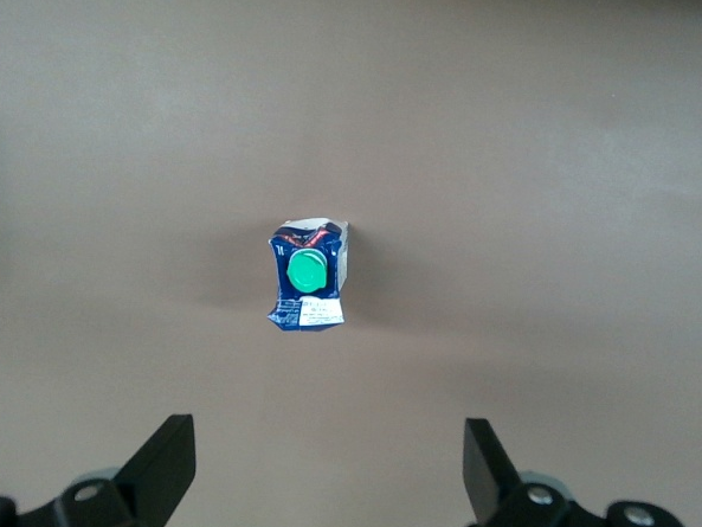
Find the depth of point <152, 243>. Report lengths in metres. 0.560 meters
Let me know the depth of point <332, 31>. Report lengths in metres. 0.522 meters
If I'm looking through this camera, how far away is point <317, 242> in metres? 0.384 meters
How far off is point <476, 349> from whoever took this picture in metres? 0.582 meters
